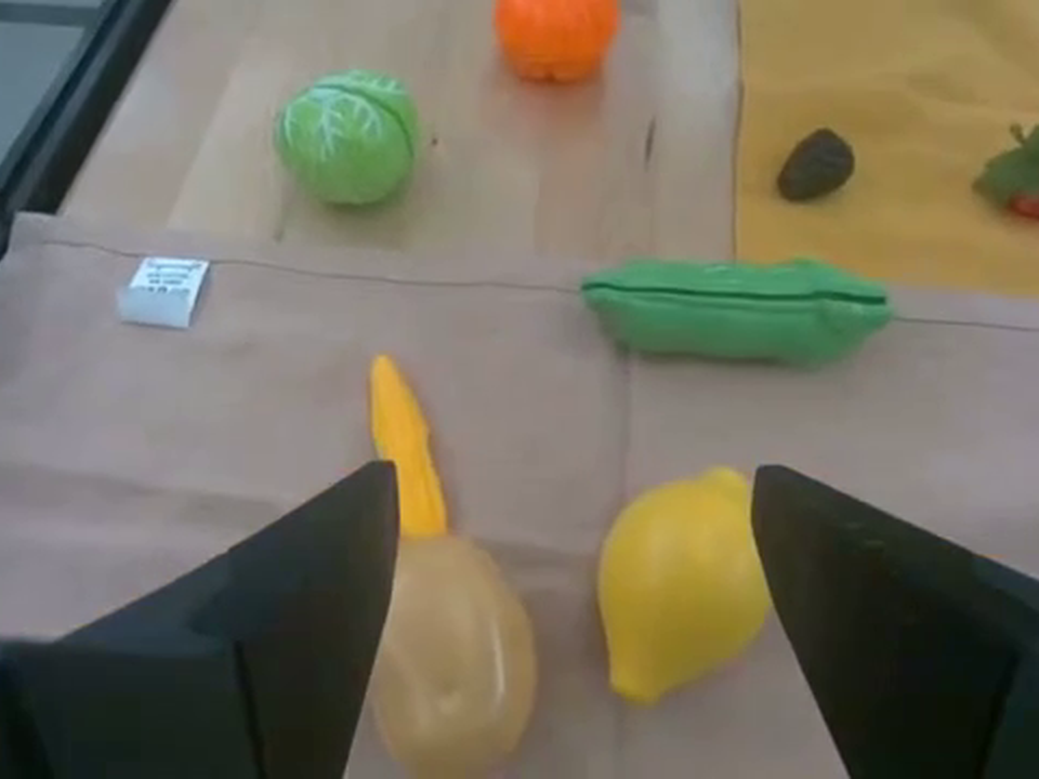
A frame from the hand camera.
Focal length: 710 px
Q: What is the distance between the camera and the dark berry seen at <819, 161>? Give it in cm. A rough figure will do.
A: 26 cm.
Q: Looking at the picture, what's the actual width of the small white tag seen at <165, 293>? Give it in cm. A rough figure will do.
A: 3 cm.
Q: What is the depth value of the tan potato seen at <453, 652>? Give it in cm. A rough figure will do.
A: 16 cm.
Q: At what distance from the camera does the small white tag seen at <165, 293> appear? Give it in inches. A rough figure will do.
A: 10 in.
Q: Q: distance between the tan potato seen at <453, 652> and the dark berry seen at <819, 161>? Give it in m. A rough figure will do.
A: 0.22 m.
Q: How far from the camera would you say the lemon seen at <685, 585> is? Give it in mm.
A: 165 mm.
